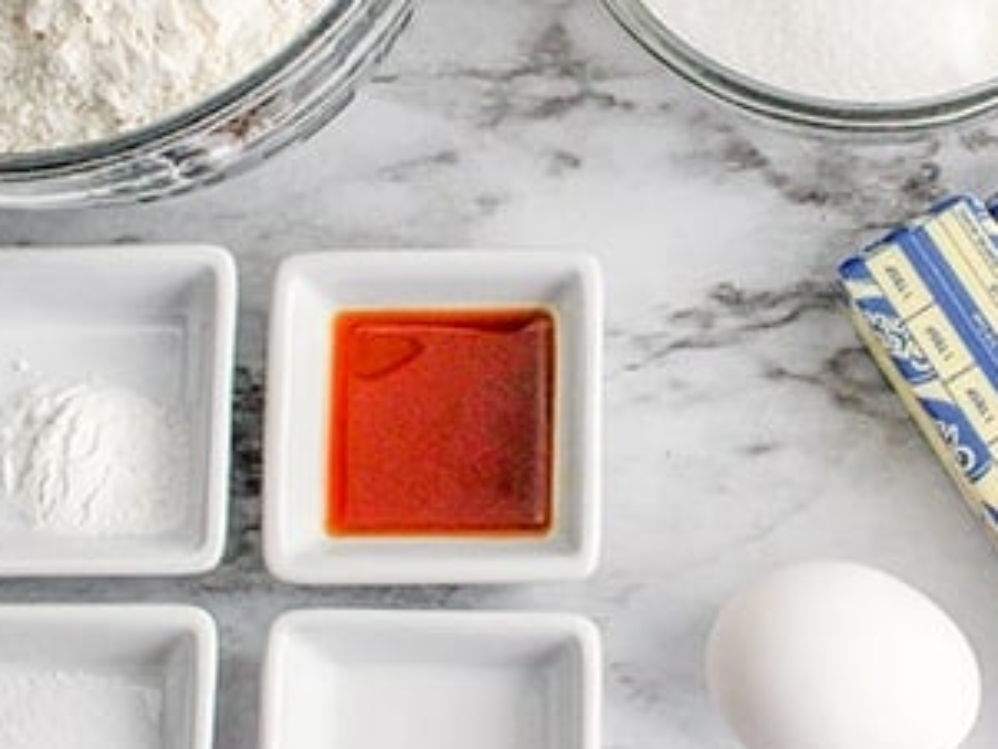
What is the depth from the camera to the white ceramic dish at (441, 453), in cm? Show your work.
Edge pixels: (265, 418), (600, 418)
Actual span across the view ≈ 6.8 cm
Span in the image = 600 − 265 = 335 px
Focal length ≈ 2460 px
Depth = focal length × actual span / span in the image = 2460 × 6.8 / 335 = 49.9 cm
